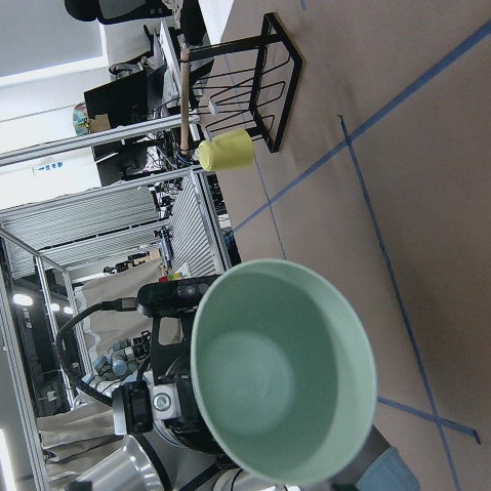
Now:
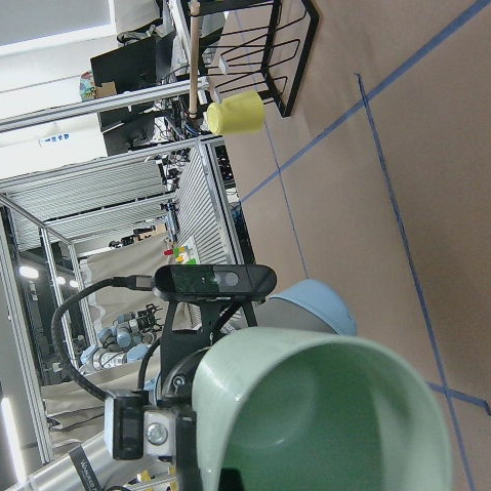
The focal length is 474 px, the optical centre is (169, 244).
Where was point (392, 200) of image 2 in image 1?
[377, 234]
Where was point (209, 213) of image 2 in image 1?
[203, 240]
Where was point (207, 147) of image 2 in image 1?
[199, 176]
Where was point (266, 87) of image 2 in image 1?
[254, 124]
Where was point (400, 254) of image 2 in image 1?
[387, 286]
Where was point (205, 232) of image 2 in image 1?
[199, 258]
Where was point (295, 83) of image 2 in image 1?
[282, 121]
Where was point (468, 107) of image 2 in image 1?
[443, 151]
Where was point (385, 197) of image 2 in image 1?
[371, 231]
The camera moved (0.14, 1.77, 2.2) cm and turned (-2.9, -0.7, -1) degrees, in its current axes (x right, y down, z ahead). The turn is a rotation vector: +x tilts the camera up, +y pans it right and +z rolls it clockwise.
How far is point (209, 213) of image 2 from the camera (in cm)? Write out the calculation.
Match in image 1: (203, 240)
Lens distortion: small
With the camera's turn undone = (203, 240) rotated by (2.9, 0.7, 1) degrees = (209, 217)
Shift in y = 217 - 213 = 4 px, too small to triangulate
Depth ~ 213.3 cm
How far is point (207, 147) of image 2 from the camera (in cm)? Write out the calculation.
Match in image 1: (199, 176)
Lens distortion: small
With the camera's turn undone = (199, 176) rotated by (2.9, 0.7, 1) degrees = (207, 152)
Shift in y = 152 - 147 = 5 px, too small to triangulate
Depth ~ 207.7 cm
